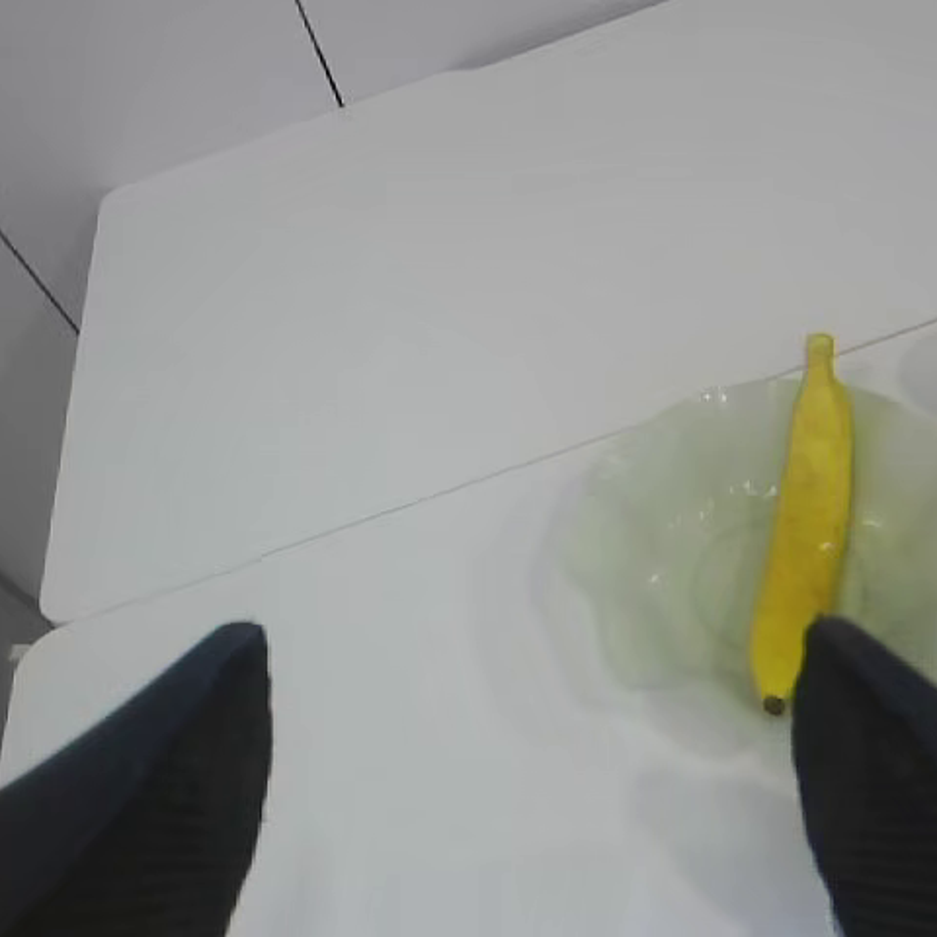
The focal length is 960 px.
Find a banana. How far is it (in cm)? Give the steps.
Pixel: (805, 520)
Edge pixels: (773, 519), (848, 533)
Size in pixels = sqrt((848 - 773)**2 + (533 - 519)**2) = 76 px
Actual size ~ 3.9 cm
Depth = focal length * actual size / size in pixels = 960 * 3.9 / 76 = 49.3 cm
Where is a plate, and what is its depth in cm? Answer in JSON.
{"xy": [666, 569], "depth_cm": 55.3}
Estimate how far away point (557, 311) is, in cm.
74.6
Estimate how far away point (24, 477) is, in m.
1.303
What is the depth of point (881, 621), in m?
0.497
